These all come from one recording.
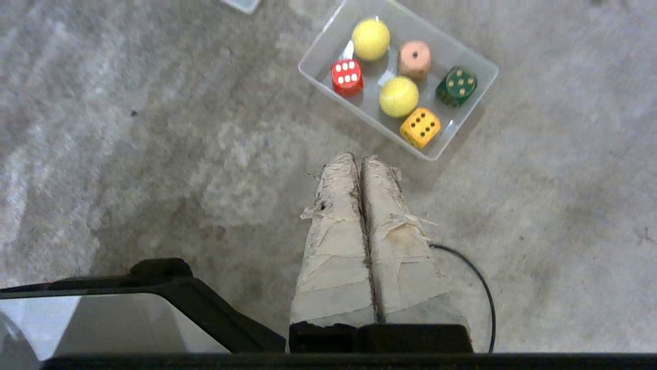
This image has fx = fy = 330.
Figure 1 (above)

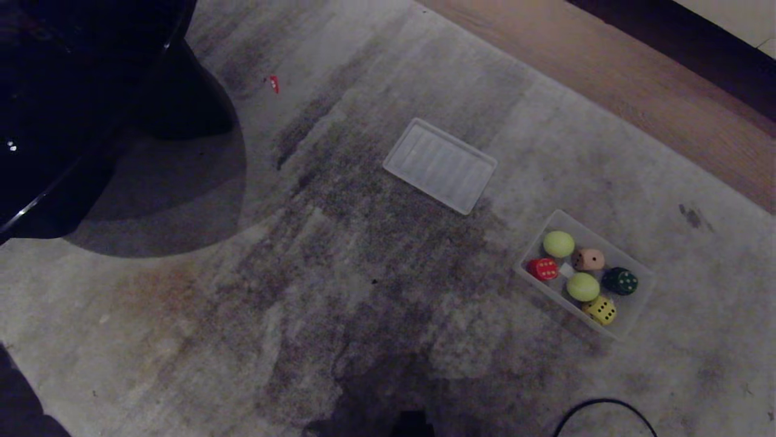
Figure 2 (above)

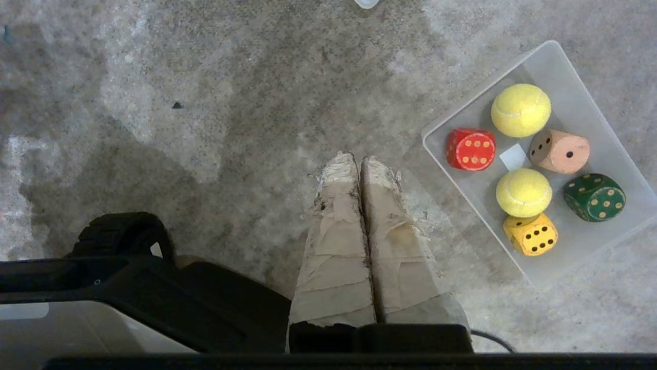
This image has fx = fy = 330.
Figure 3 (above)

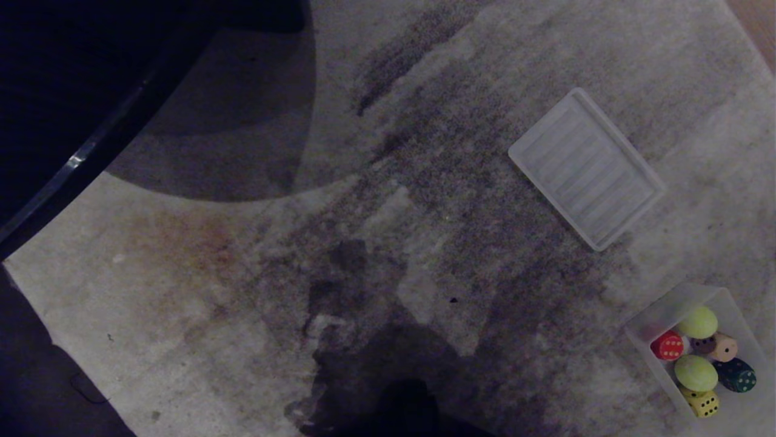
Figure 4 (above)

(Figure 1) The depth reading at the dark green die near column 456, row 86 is 51.5 cm.
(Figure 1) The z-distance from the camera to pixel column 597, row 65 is 54.6 cm.
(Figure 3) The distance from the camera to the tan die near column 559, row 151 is 39.6 cm.
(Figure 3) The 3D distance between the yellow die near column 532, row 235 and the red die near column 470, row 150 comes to 14.3 cm.
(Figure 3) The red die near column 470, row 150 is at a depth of 40.1 cm.
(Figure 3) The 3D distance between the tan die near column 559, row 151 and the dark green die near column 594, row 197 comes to 7.6 cm.
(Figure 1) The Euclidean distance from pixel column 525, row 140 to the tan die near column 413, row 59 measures 23.2 cm.
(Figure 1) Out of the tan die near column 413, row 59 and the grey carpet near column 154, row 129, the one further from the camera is the grey carpet.
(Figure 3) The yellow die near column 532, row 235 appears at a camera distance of 42.4 cm.
